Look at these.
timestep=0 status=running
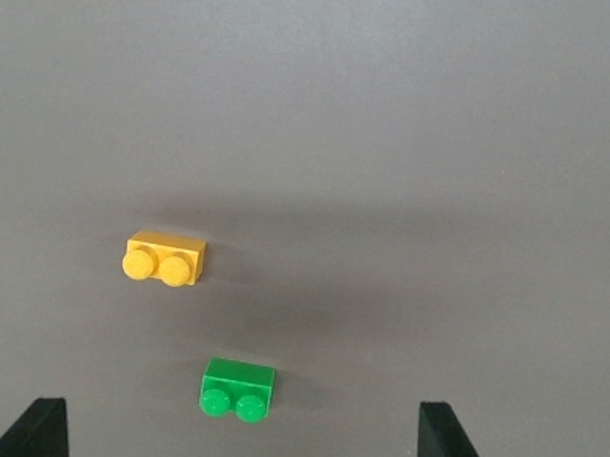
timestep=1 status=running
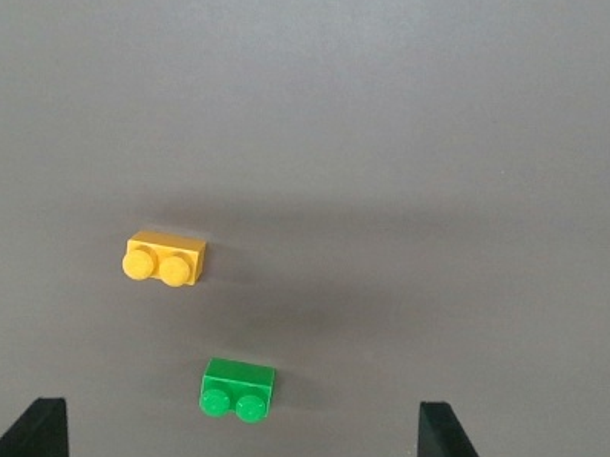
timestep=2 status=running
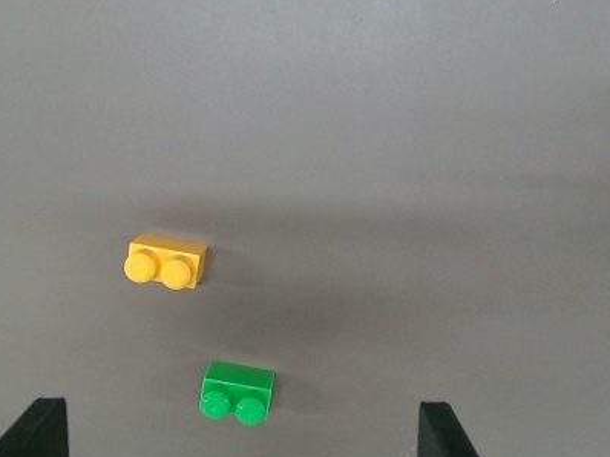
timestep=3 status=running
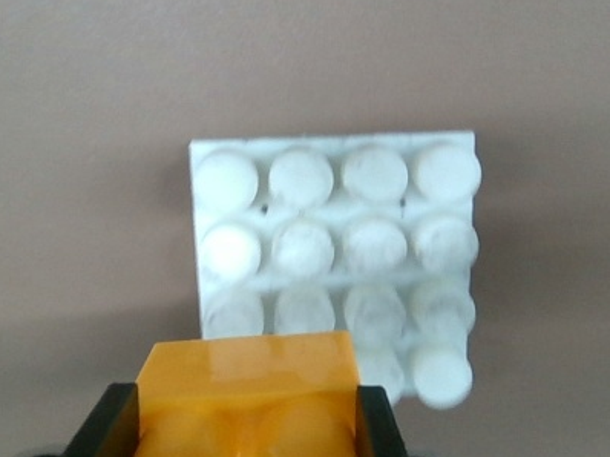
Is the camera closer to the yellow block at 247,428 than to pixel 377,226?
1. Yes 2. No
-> 1
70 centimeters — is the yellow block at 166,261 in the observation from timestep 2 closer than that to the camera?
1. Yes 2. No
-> 1
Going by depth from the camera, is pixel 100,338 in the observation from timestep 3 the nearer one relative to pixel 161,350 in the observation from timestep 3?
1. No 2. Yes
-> 1
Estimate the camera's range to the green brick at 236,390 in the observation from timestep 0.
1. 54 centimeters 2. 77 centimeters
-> 1
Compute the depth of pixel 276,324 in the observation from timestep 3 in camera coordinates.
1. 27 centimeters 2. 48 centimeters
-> 1
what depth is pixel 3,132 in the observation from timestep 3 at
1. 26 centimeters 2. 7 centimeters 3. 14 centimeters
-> 1
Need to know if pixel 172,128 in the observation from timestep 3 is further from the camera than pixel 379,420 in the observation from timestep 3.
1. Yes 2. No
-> 1
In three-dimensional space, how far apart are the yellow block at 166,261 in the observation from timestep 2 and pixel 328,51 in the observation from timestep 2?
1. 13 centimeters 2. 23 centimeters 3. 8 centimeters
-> 2
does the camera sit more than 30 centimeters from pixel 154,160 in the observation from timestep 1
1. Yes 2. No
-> 1
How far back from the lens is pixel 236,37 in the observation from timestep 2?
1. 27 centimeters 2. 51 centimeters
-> 2
